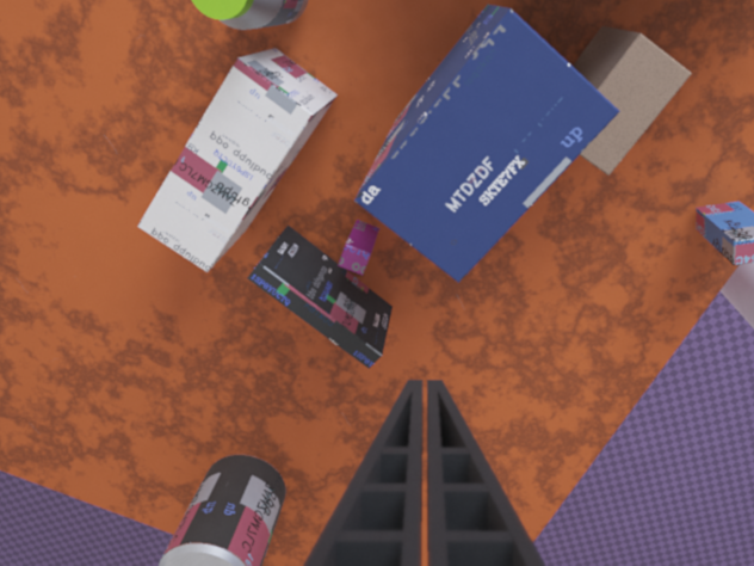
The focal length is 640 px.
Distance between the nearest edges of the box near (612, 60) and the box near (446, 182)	1.2 cm
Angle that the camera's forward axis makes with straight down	25°
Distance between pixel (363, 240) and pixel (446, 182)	19.4 cm
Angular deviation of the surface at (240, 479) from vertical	0°
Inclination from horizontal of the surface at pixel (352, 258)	0°
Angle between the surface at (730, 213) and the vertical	0°
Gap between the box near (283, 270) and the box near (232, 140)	2.2 cm
